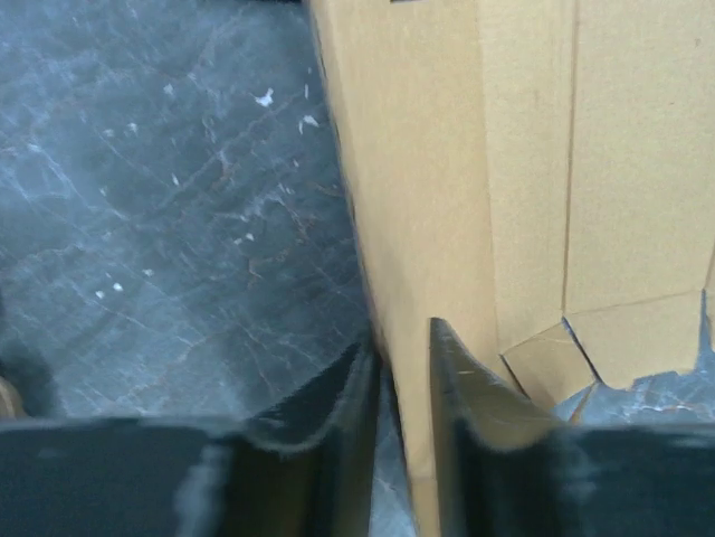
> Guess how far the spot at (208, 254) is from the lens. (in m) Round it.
roughly 0.24 meters
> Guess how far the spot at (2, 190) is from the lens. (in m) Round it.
roughly 0.22 meters
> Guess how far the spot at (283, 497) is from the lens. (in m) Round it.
roughly 0.05 meters
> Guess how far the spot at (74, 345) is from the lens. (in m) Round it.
roughly 0.22 meters
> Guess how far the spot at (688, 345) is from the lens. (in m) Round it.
roughly 0.28 meters
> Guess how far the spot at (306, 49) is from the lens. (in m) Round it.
roughly 0.27 meters
